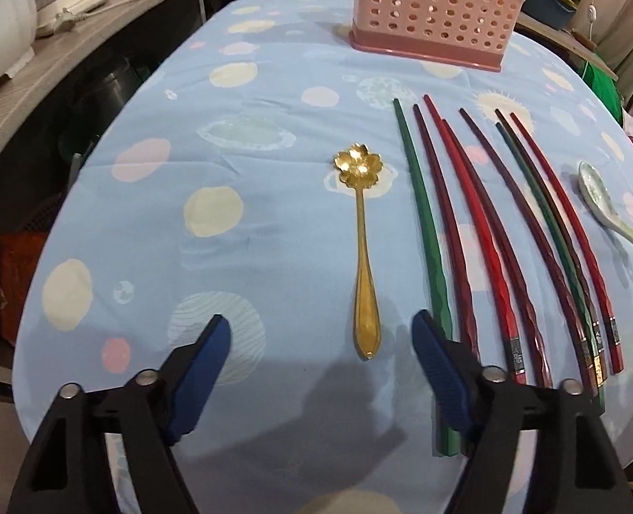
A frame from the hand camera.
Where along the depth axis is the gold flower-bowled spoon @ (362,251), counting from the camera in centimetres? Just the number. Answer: 15
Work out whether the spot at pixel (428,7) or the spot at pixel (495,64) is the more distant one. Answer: spot at pixel (495,64)
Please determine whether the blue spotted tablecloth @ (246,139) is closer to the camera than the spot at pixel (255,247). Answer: No.
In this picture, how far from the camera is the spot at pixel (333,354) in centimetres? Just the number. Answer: 13
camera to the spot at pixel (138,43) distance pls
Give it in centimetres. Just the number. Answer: 40
